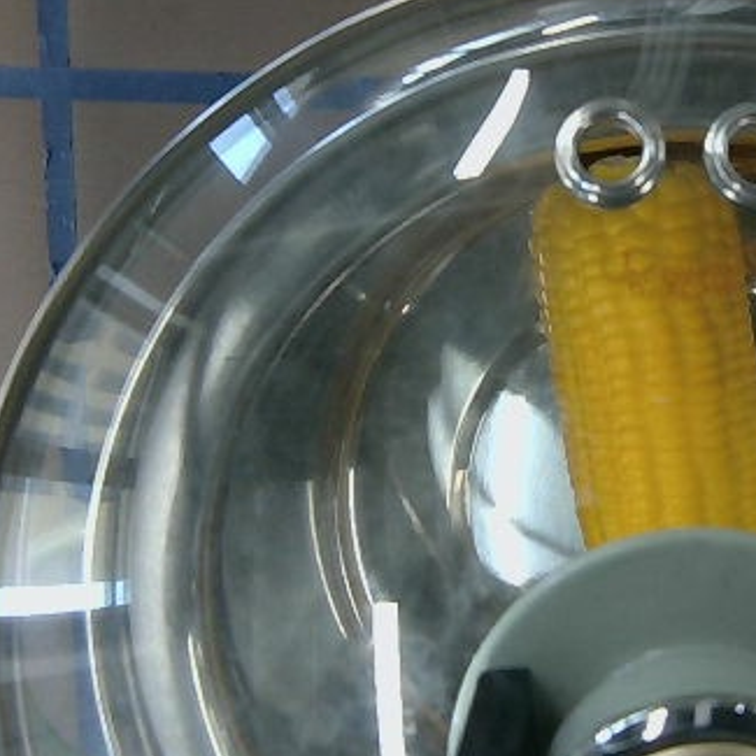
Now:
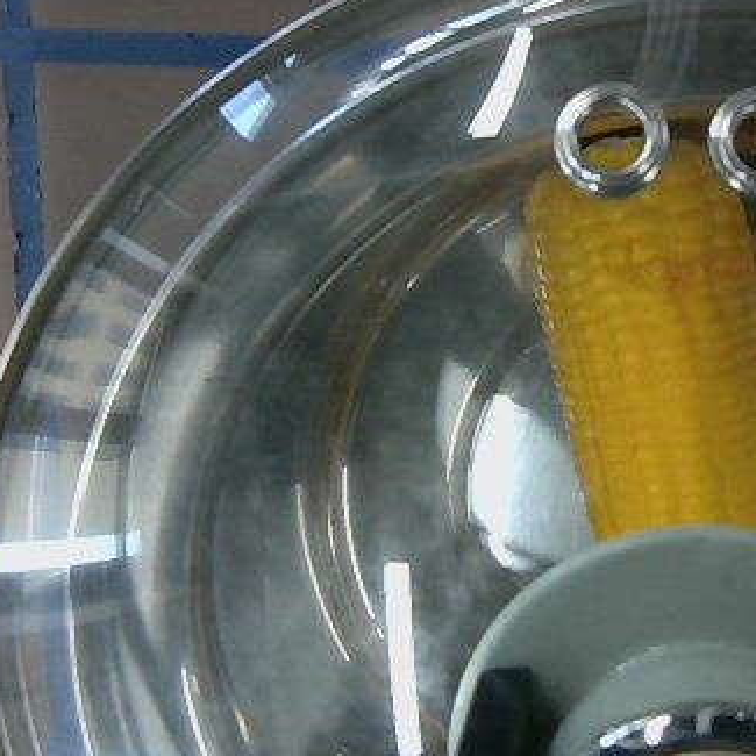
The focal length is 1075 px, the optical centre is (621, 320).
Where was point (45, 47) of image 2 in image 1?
[83, 86]
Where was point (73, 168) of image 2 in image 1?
[107, 202]
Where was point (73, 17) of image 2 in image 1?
[110, 57]
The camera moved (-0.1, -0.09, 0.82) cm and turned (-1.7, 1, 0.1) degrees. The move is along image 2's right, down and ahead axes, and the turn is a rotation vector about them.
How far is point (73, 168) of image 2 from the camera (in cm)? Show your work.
Same point in image 1: (107, 202)
Lens distortion: small
Corrected for the turn = (107, 202) rotated by (1.7, -1, -0.1) degrees = (82, 169)
Shift in x = 82 − 73 = 9 px, too small to triangulate
Depth by eye ≈ 32.4 cm
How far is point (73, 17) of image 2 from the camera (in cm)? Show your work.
Same point in image 1: (110, 57)
Lens distortion: small
Corrected for the turn = (110, 57) rotated by (1.7, -1, -0.1) degrees = (82, 21)
Shift in x = 82 − 73 = 9 px, too small to triangulate
Depth by eye ≈ 31.4 cm
